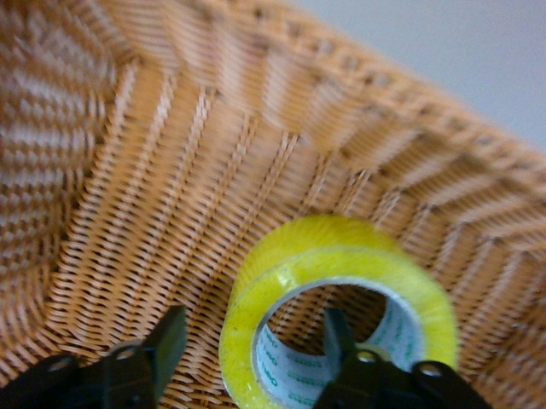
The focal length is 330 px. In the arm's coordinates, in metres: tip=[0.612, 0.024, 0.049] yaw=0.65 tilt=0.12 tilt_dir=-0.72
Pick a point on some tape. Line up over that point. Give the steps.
Tape: at (311, 251)
Going straight down, the gripper lands at: (254, 333)
Offset right in the picture ≈ 0.027 m
Offset up in the picture ≈ 0.046 m
Picture right, in the arm's axes = (cos(yaw), sin(yaw)) = (cos(0.65), sin(0.65)) = (0.796, 0.605)
Picture up, in the arm's axes = (-sin(yaw), cos(yaw)) = (-0.605, 0.796)
Move = offset right × picture right + offset up × picture up = 0.027 × (0.796, 0.605) + 0.046 × (-0.605, 0.796) = (-0.006, 0.053) m
Goal = tip + move = (0.612, 0.024) + (-0.006, 0.053) = (0.606, 0.077) m
Distance to move = √((-0.006)² + 0.053²) = 0.053 m
Lined up before moving (within 0.02 m)? 0.053 ≥ 0.02, so no
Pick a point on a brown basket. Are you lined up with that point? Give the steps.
Brown basket: at (173, 128)
Going straight down, the gripper lands at: (254, 333)
Offset right in the picture ≈ -0.042 m
Offset up in the picture ≈ 0.102 m
Picture right, in the arm's axes = (cos(yaw), sin(yaw)) = (cos(0.65), sin(0.65)) = (0.796, 0.605)
Picture up, in the arm's axes = (-sin(yaw), cos(yaw)) = (-0.605, 0.796)
Move = offset right × picture right + offset up × picture up = -0.042 × (0.796, 0.605) + 0.102 × (-0.605, 0.796) = (-0.095, 0.056) m
Goal = tip + move = (0.612, 0.024) + (-0.095, 0.056) = (0.517, 0.080) m
Distance to move = √((-0.095)² + 0.056²) = 0.110 m
Lined up (within 0.02 m)? 0.110 ≥ 0.02, so no
